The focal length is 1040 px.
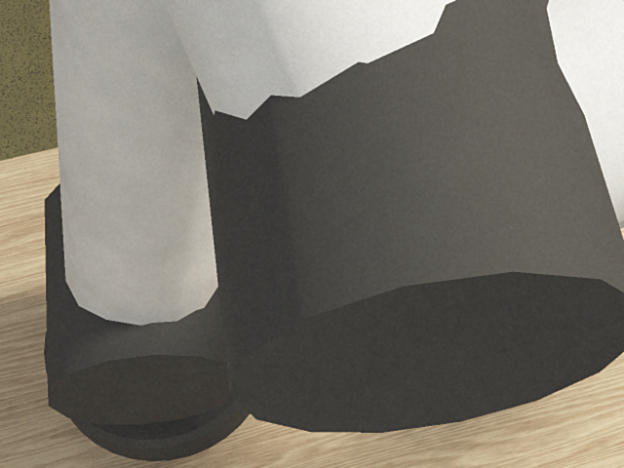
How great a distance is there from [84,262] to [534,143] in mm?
291

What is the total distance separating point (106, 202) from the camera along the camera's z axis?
0.42 metres

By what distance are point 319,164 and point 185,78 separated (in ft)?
0.40

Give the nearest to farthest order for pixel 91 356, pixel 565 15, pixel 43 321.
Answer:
pixel 565 15 → pixel 91 356 → pixel 43 321

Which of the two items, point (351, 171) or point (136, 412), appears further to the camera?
point (136, 412)

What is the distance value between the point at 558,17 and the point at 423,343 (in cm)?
10.0

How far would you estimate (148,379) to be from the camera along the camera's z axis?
0.54m

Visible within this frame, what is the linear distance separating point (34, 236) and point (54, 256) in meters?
0.15

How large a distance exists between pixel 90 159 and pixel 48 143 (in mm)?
1421

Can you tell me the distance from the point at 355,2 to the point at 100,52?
127 millimetres

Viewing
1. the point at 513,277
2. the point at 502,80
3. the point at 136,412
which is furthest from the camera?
the point at 136,412

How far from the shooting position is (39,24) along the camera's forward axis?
189.0 centimetres

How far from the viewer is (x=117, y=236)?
17.37 inches

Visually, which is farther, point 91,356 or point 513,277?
point 91,356

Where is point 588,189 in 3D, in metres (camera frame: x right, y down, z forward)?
(0.065, -0.011, 0.245)

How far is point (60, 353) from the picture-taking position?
0.53 meters

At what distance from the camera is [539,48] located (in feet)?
0.86

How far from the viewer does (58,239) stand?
0.56 m

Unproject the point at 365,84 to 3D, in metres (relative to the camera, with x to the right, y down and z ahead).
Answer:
(0.012, -0.035, 0.240)

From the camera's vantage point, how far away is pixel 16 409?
2.118ft

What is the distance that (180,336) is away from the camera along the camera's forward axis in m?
0.52

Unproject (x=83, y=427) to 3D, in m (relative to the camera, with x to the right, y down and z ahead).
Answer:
(-0.134, 0.114, 0.607)
